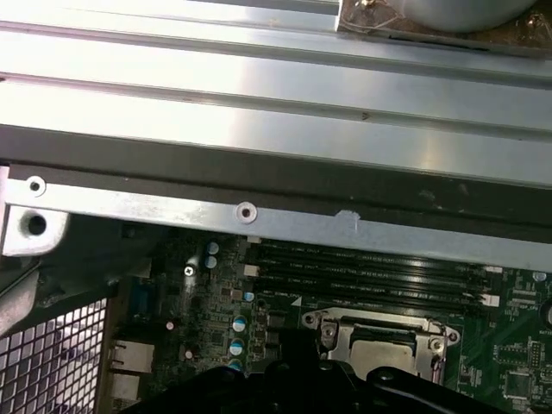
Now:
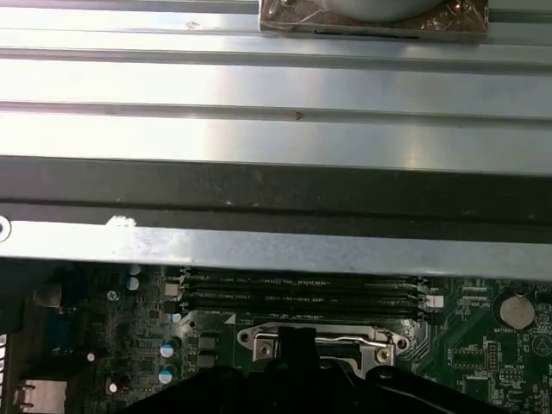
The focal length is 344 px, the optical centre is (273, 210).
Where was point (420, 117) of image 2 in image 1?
[481, 127]
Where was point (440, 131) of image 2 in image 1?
[499, 141]
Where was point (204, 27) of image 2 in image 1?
[282, 23]
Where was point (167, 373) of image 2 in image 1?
[238, 345]
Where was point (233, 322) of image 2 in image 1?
[299, 304]
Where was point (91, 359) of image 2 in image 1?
[170, 327]
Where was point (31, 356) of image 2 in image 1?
[119, 320]
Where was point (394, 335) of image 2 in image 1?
[447, 328]
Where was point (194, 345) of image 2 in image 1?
[261, 322]
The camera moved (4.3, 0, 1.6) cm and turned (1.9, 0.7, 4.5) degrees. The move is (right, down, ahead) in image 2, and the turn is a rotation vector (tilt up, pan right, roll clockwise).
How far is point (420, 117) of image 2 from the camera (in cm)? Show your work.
In image 1: (481, 127)
Lens distortion: small
With the camera's turn undone = (481, 127) rotated by (-1.9, -0.7, -4.5) degrees = (467, 124)
Shift in x = 467 - 420 = 47 px
Pixels from centre = 467 - 273 = 194 px
Depth = (focal length * move right - pixels from centre * move ahead) / shift = (344 * 4.3 - 194 * 1.6) / 47 = (1479.2 - 310.4) / 47 = 1168.8 / 47 = 24.9 cm
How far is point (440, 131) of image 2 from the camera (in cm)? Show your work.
In image 1: (499, 141)
Lens distortion: small
With the camera's turn undone = (499, 141) rotated by (-1.9, -0.7, -4.5) degrees = (486, 136)
Shift in x = 486 - 440 = 46 px
Pixels from centre = 486 - 273 = 213 px
Depth = (focal length * move right - pixels from centre * move ahead) / shift = (344 * 4.3 - 213 * 1.6) / 46 = (1479.2 - 340.8) / 46 = 1138.4 / 46 = 24.7 cm
